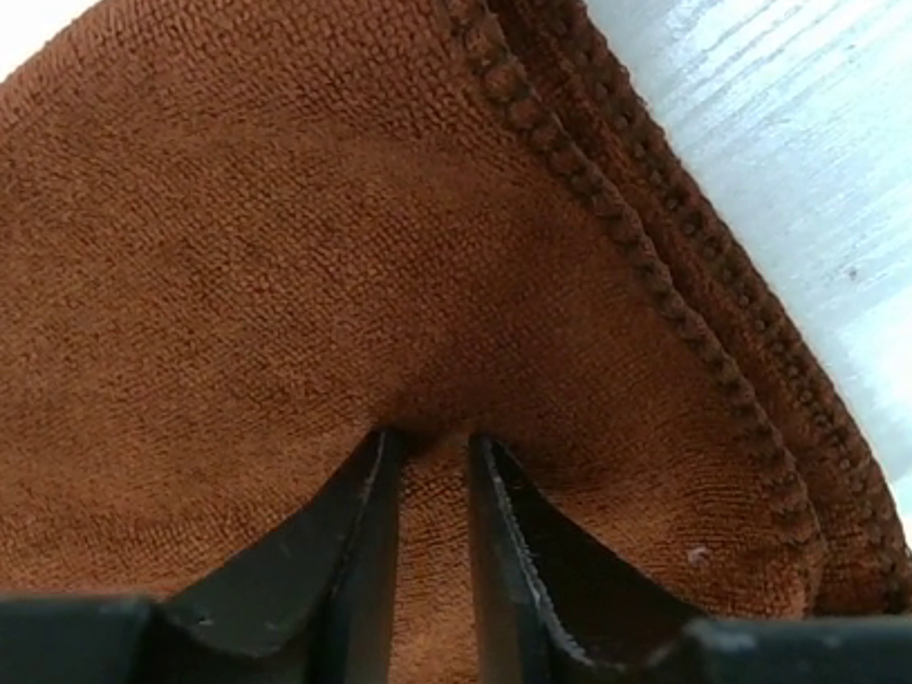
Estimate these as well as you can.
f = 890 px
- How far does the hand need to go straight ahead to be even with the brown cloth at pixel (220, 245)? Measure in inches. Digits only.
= 0.5
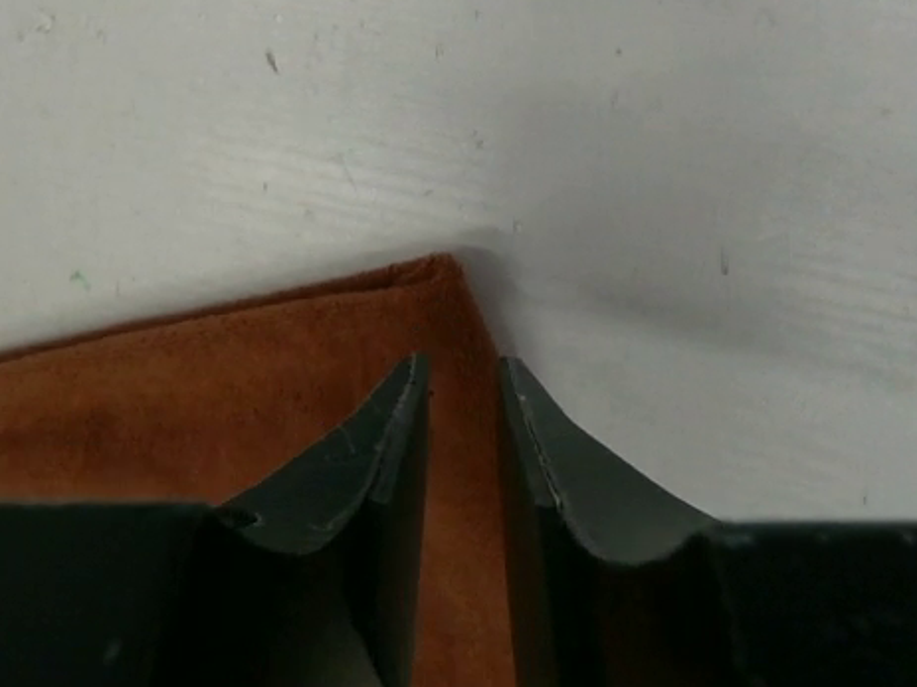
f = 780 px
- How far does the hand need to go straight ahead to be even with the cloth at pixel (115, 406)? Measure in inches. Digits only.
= 1.1
